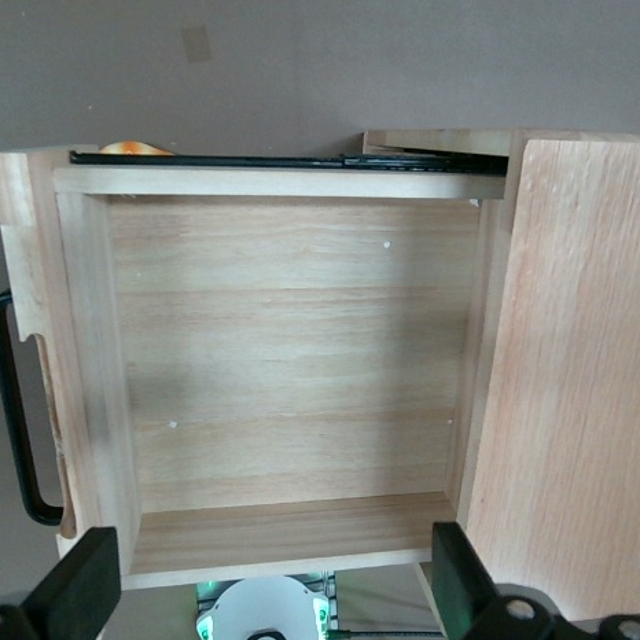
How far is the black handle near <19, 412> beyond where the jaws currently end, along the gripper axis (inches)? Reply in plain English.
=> Along the gripper's pointing direction, the black handle near <19, 412> lies ahead of the fingertips by 6.9 in.
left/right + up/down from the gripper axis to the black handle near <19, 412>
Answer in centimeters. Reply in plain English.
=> In gripper coordinates, pointing the fingers straight at the black handle near <19, 412> calls for a shift of 17.3 cm left and 2.4 cm down.
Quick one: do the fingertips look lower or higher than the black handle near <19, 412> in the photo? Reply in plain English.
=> In the photo, the fingertips appear lower than the black handle near <19, 412>.
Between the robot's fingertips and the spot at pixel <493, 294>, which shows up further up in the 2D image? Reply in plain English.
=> In the 2D image, the spot at pixel <493, 294> appears further up.
